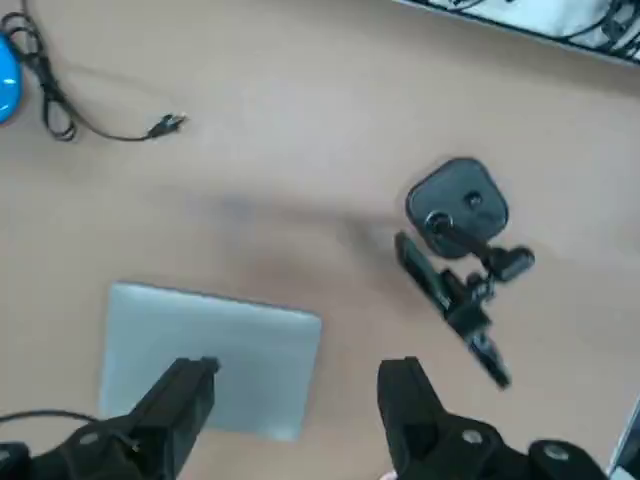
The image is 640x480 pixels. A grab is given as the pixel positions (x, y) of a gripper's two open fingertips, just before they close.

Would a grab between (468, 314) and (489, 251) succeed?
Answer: No

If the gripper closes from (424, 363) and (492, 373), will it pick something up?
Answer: No

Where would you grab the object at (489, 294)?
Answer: [[444, 355], [496, 295]]

